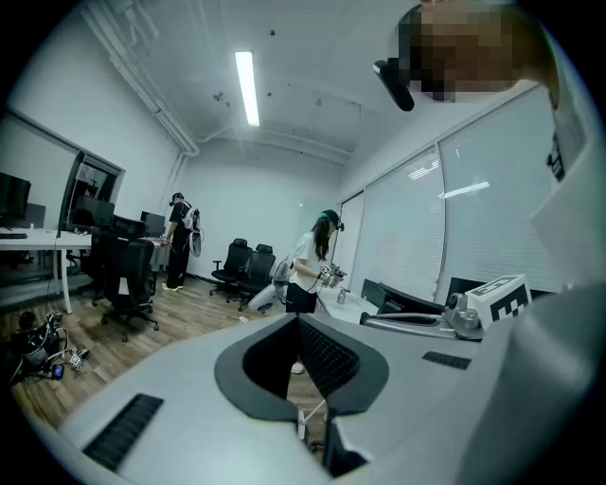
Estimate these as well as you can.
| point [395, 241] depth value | 1.36 m |
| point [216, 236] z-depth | 2.87 m |
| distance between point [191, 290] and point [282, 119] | 3.83 m |
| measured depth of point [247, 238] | 2.98 m |
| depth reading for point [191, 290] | 2.26 m |
